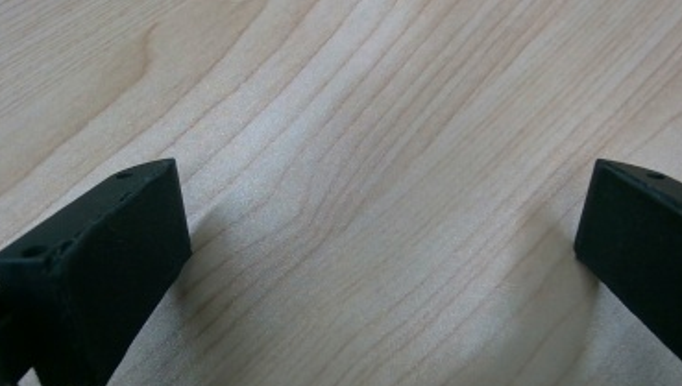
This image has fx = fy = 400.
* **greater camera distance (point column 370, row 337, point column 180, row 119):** point column 180, row 119
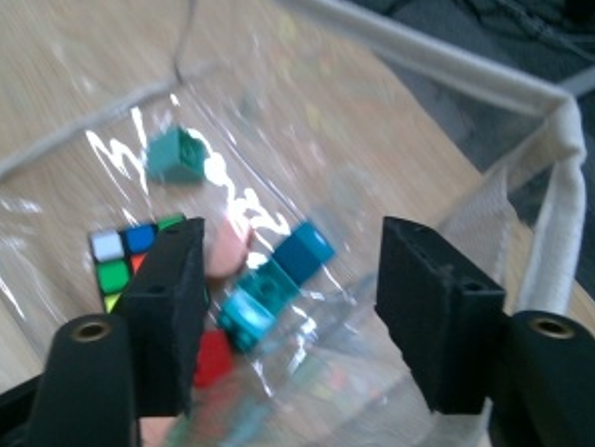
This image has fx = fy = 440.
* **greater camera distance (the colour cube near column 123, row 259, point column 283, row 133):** point column 283, row 133
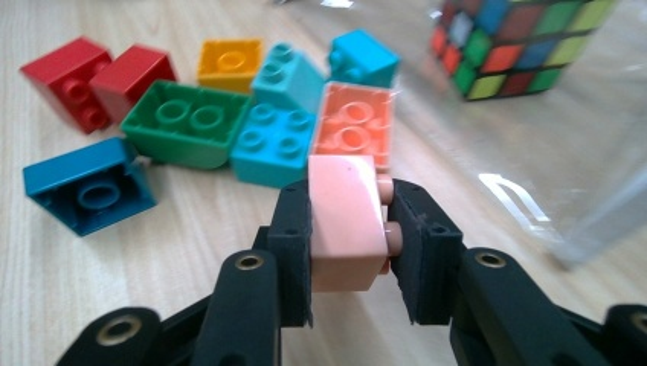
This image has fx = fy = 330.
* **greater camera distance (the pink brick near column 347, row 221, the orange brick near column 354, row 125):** orange brick
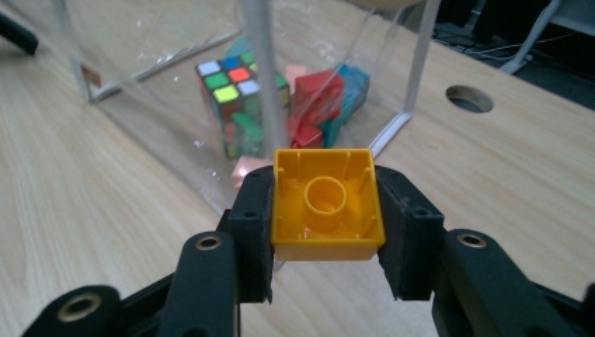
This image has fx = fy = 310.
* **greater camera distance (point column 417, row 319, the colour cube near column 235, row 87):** colour cube near column 235, row 87
